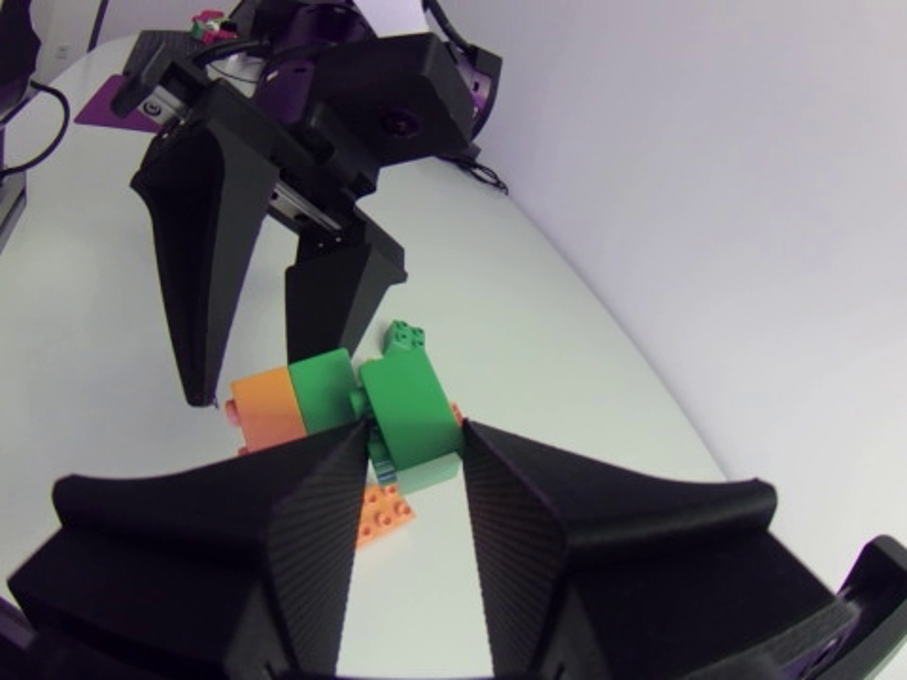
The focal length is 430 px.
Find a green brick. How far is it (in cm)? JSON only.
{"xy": [410, 407], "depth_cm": 12.3}
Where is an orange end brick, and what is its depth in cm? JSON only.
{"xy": [263, 395], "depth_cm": 13.6}
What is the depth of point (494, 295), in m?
0.554
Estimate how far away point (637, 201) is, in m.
0.712
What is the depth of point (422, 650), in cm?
19.3
